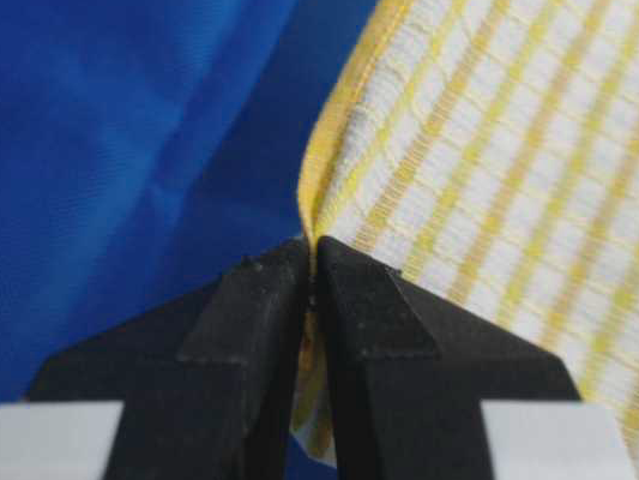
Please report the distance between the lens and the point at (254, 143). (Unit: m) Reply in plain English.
Looks like 0.209 meters.
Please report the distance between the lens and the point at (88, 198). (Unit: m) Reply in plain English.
Looks like 0.203 meters.
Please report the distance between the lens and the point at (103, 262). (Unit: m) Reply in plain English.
Looks like 0.197 meters.
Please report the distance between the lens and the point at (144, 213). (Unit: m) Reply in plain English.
Looks like 0.202 meters.
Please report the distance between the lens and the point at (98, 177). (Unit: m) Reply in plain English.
Looks like 0.205 meters.
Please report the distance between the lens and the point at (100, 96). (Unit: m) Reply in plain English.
Looks like 0.211 meters.
